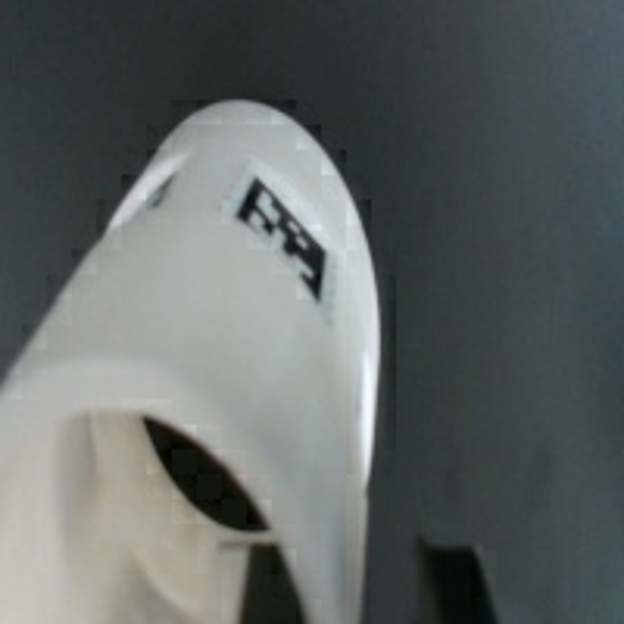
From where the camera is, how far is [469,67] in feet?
0.504

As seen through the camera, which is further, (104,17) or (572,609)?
(572,609)

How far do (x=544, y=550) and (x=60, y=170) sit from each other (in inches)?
7.14

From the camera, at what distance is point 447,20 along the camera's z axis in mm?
152

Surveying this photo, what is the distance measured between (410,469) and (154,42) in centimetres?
11.7

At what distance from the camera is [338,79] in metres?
0.156

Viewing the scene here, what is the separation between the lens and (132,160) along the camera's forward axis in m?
0.162

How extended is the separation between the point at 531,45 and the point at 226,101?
0.096 meters

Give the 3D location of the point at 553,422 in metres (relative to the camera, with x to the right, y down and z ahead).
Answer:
(0.083, 0.022, 0.168)

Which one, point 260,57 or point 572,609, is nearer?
point 260,57

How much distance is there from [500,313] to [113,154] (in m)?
0.131

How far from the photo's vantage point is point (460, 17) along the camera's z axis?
0.152m

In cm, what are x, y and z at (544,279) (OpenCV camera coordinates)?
(7.7, -0.6, 16.1)

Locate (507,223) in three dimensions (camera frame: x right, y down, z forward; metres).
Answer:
(0.064, -0.016, 0.160)

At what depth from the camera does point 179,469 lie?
0.436 feet

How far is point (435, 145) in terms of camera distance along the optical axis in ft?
0.516

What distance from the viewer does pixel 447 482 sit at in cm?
17.3

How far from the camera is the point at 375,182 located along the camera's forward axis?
16.0 cm

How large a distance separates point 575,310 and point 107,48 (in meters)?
0.159
